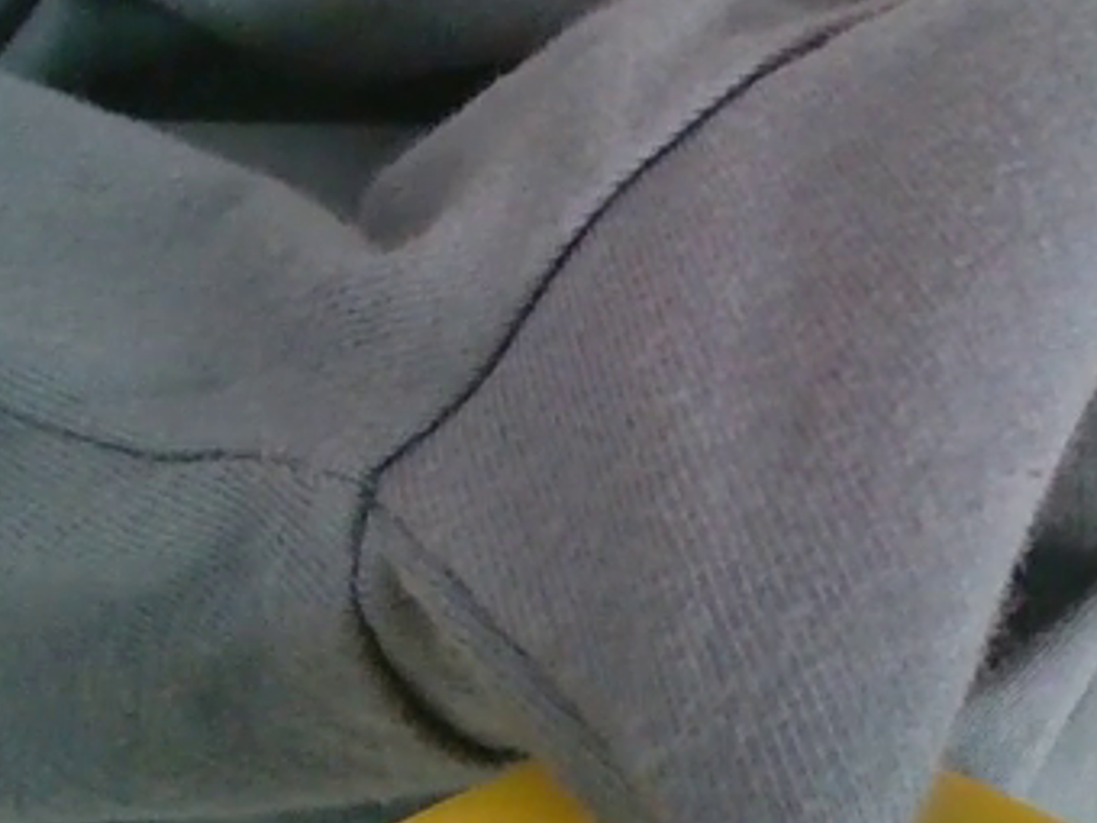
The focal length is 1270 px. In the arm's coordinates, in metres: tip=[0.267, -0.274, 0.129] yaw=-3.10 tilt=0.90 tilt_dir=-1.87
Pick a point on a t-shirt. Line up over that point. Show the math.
T-shirt: at (785, 375)
Going straight down, the gripper lands at: (443, 796)
Error right in the picture ≈ -0.012 m (as if seen from straight overhead; perspective puts the point's pixel right of the landing spot)
Error up in the picture ≈ 0.020 m
Picture right, in the arm's axes = (cos(yaw), sin(yaw)) = (cos(-3.10), sin(-3.10)) = (-0.999, -0.042)
Picture up, in the arm's axes = (-sin(yaw), cos(yaw)) = (0.042, -0.999)
Move = error right × picture right + error up × picture up = -0.012 × (-0.999, -0.042) + 0.020 × (0.042, -0.999) = (0.013, -0.019) m
New position = tip + move = (0.267, -0.274) + (0.013, -0.019) = (0.280, -0.293) m
Length of the move = √(0.013² + (-0.019)²) = 0.023 m
Lined up before moving (within 0.02 m)? 0.023 ≥ 0.02, so no
